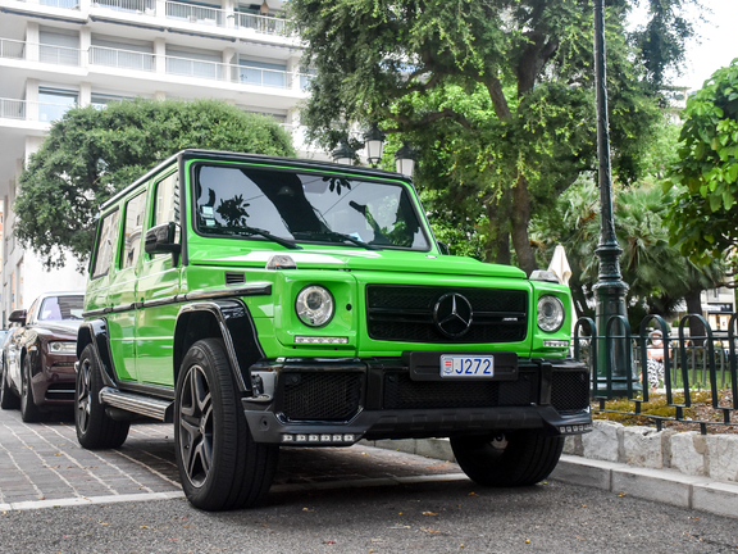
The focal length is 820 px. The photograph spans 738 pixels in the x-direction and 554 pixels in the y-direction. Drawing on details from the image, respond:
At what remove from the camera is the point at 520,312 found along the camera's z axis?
4938 millimetres

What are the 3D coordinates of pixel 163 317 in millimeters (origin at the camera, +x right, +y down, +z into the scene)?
(-1433, 281, 5690)

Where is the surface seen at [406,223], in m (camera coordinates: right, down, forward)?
(0.29, -0.41, 6.36)

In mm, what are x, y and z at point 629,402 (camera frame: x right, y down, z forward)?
(2166, 1038, 6832)

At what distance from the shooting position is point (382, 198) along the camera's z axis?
637 cm

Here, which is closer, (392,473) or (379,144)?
(392,473)

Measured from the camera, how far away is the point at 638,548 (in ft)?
13.5

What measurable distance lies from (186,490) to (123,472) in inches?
62.4

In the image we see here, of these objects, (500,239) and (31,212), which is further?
(31,212)

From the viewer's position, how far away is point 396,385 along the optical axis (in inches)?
174

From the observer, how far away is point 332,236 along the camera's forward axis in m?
5.81

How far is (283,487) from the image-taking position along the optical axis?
5571 millimetres

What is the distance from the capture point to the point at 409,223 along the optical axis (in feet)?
20.9

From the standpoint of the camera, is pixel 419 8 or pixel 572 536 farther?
pixel 419 8

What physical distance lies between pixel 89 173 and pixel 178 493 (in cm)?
2394

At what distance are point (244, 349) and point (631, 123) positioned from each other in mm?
14434

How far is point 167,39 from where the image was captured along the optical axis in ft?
129

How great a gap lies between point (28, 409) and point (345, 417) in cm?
773

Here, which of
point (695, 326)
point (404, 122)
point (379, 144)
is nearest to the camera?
point (695, 326)

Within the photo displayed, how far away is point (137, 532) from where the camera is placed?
4.28 m

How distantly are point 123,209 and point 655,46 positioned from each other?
45.7 ft

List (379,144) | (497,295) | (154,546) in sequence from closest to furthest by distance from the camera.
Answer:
(154,546), (497,295), (379,144)

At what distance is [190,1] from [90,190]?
1665cm
